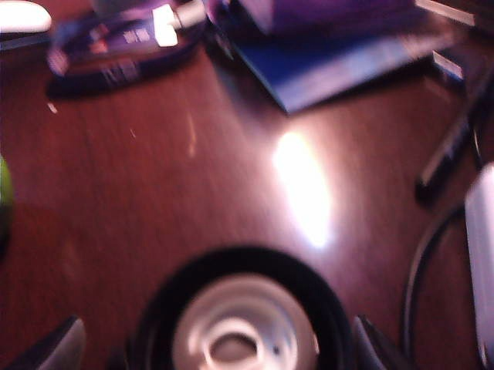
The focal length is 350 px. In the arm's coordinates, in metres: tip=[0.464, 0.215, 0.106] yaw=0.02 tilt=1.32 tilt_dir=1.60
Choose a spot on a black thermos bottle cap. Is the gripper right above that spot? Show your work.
Black thermos bottle cap: at (241, 311)
Spot straight below the gripper: (221, 332)
Gap right in the picture ≈ 0.005 m
Gap up in the picture ≈ 0.006 m
Picture right, in the arm's axes = (cos(yaw), sin(yaw)) = (cos(0.02), sin(0.02)) = (1.000, 0.020)
Picture up, in the arm's axes = (-sin(yaw), cos(yaw)) = (-0.020, 1.000)
Move = gap right × picture right + gap up × picture up = 0.005 × (1.000, 0.020) + 0.006 × (-0.020, 1.000) = (0.005, 0.006) m
New position = tip + move = (0.464, 0.215) + (0.005, 0.006) = (0.469, 0.221) m
Length of the move = √(0.005² + 0.006²) = 0.008 m
Lined up (within 0.02 m)? 0.008 < 0.02, so yes
